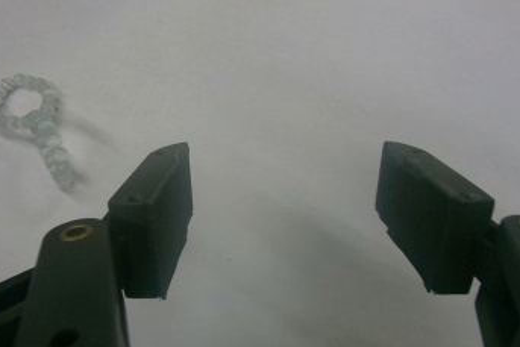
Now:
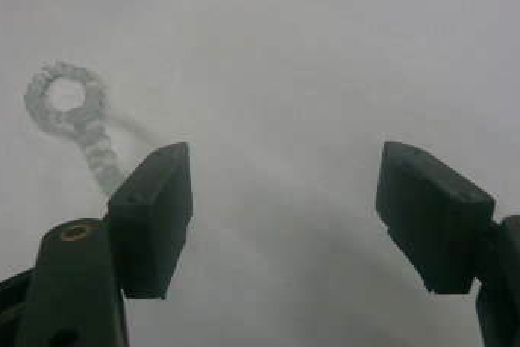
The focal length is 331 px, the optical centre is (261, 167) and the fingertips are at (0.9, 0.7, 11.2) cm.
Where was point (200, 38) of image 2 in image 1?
[151, 46]
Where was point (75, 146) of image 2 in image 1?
[33, 148]
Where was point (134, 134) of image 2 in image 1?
[89, 134]
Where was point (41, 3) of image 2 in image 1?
[1, 22]
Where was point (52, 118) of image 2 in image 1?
[10, 124]
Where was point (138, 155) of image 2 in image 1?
[92, 152]
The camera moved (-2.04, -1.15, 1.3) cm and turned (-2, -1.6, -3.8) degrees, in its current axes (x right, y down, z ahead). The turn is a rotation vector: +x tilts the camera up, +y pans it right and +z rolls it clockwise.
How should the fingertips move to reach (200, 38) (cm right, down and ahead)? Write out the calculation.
Same point in image 1: (151, 46)
Lens distortion: small
Corrected for the turn = (151, 46) rotated by (2, 1.6, 3.8) degrees = (168, 27)
Parallax in x = 168 - 200 = -32 px
Pixels from centre = 168 - 261 = -93 px
Depth = (focal length * move right - pixels from centre * move ahead) / parallax = (331 * (-2.04) - (-93) * 1.3) / (-32) = (-675.24 - (-120.9)) / (-32) = -554.34 / (-32) = 17.3 cm
Right of the camera = (x - centre x) * depth / focal length = (200 - 261) * 17.3 / 331 = -3.2 cm
Down from the camera = (y - centre y) * depth / focal length = (38 - 167) * 17.3 / 331 = -6.7 cm
From the fingertips = (right, down, depth) - fingertips = (-3.2, -6.7, 17.3) - (0.9, 0.7, 11.2) = (-4.1, -7.4, 6.1) cm
Between the fingers? no
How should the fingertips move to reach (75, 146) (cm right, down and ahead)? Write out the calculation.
Same point in image 1: (33, 148)
Lens distortion: small
Corrected for the turn = (33, 148) rotated by (2, 1.6, 3.8) degrees = (48, 122)
Parallax in x = 48 - 75 = -27 px
Pixels from centre = 48 - 261 = -213 px
Depth = (focal length * move right - pixels from centre * move ahead) / parallax = (331 * (-2.04) - (-213) * 1.3) / (-27) = (-675.24 - (-276.9)) / (-27) = -398.34 / (-27) = 14.8 cm
Right of the camera ~ -8.5 cm
Down from the camera ~ -1.0 cm
From the fingertips = (right, down, depth) - fingertips = (-8.5, -1.0, 14.8) - (0.9, 0.7, 11.2) = (-9.4, -1.7, 3.6) cm
Between the fingers? no
